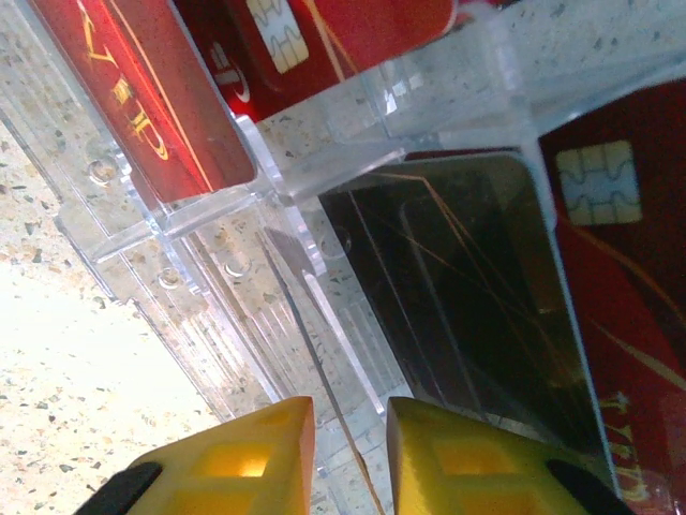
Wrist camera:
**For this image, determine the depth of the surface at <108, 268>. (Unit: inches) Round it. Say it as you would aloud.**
five inches

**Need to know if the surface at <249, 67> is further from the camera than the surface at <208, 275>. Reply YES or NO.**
NO

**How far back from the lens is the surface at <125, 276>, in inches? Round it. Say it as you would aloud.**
five inches

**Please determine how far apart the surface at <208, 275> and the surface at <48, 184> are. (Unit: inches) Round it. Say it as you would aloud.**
two inches

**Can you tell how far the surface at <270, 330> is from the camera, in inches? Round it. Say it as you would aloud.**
six inches

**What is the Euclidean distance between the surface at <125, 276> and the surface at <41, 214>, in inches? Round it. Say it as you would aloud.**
one inch

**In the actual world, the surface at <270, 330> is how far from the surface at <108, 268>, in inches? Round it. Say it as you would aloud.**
two inches

